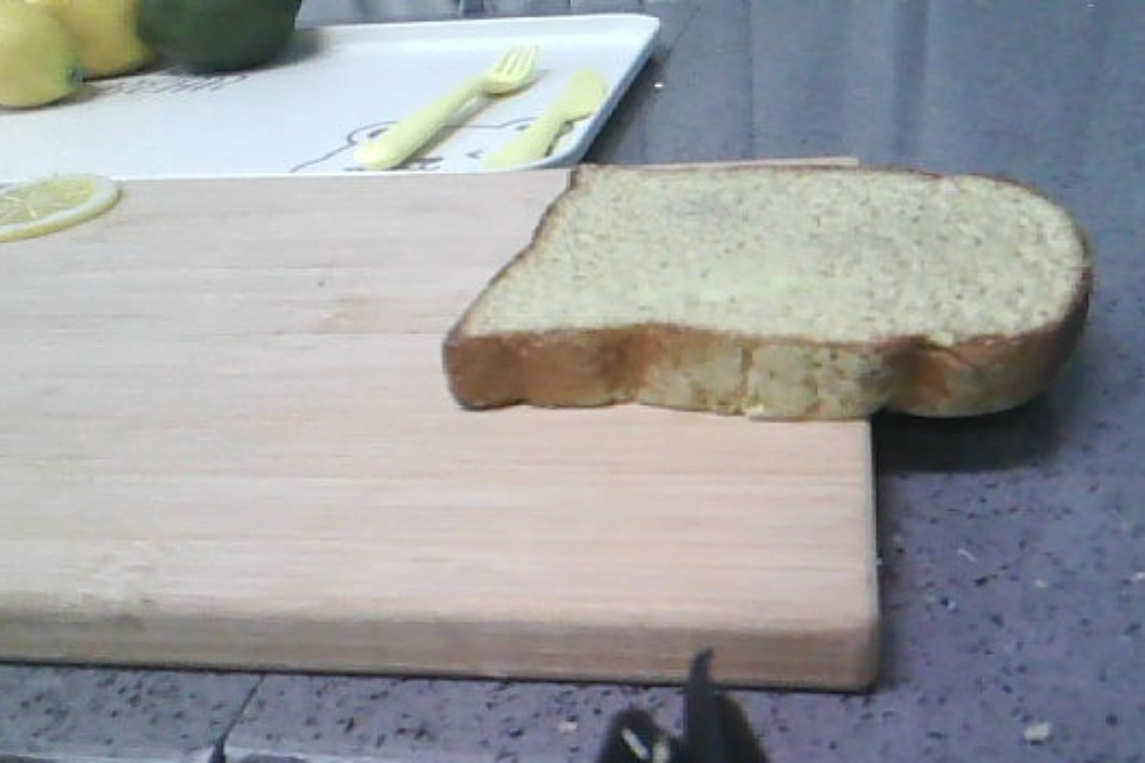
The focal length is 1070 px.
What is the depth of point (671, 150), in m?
0.45
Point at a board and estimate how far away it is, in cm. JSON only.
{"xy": [404, 477], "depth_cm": 22.9}
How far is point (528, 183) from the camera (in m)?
0.38
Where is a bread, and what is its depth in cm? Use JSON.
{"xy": [783, 282], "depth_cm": 25.3}
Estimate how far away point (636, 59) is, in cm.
52.8
